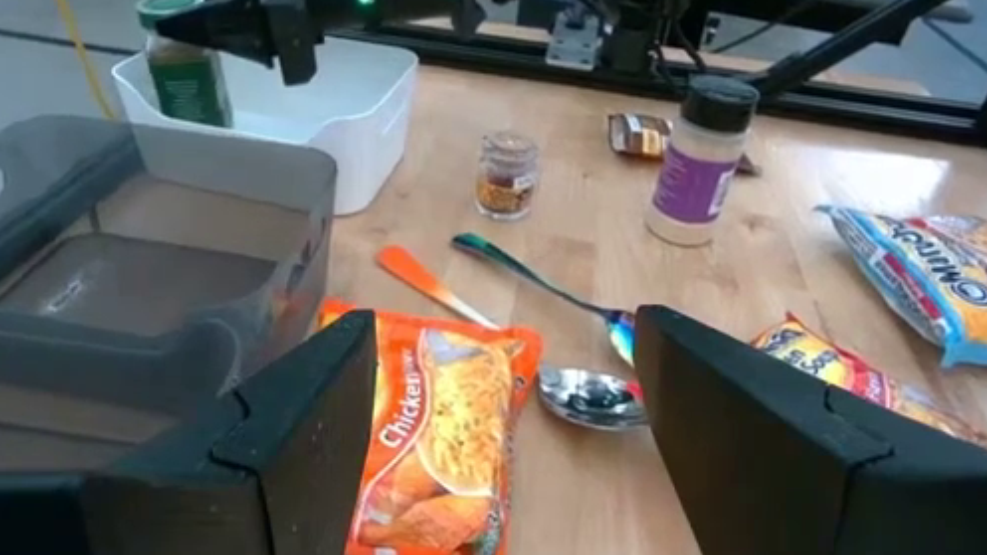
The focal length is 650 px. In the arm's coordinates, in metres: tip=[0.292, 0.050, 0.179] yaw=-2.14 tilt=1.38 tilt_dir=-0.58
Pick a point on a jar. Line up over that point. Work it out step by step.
Jar: at (182, 58)
Going straight down, the gripper lands: below the image
Offset right in the image ~ -0.182 m
Offset up in the image ~ 0.343 m
Image right, in the arm's axes = (cos(yaw), sin(yaw)) = (cos(-2.14), sin(-2.14)) = (-0.539, -0.842)
Image up, in the arm's axes = (-sin(yaw), cos(yaw)) = (0.842, -0.539)
Move = offset right * image right + offset up * image up = -0.182 * (-0.539, -0.842) + 0.343 * (0.842, -0.539) = (0.387, -0.032) m
Goal = tip + move = (0.292, 0.050) + (0.387, -0.032) = (0.679, 0.018) m
Length of the move = sqrt(0.387**2 + (-0.032)**2) = 0.388 m
Lined up before the move (within 0.02 m)? 0.388 >= 0.02, so no
